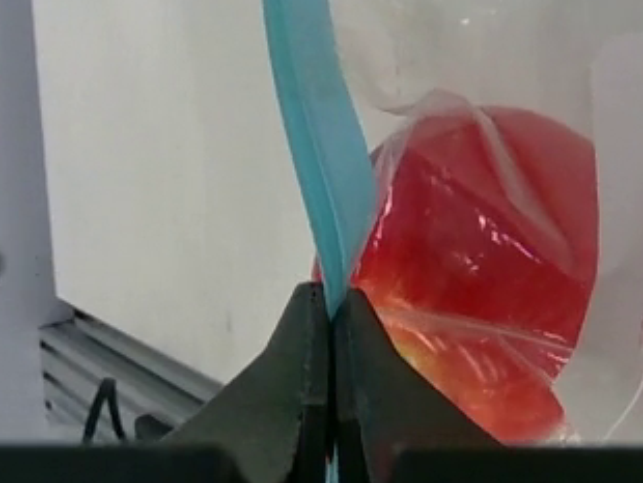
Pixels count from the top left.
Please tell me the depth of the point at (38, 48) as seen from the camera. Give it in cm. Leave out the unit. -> 66.2
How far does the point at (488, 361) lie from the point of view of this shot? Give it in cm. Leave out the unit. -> 16.7
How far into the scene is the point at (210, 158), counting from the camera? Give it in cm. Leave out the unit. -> 47.6
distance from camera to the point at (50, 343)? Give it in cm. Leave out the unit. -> 74.3
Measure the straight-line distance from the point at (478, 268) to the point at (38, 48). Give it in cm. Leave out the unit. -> 58.4
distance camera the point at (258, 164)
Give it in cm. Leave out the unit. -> 43.7
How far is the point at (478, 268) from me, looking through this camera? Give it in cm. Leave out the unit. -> 16.7
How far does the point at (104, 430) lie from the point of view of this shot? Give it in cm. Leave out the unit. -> 66.7
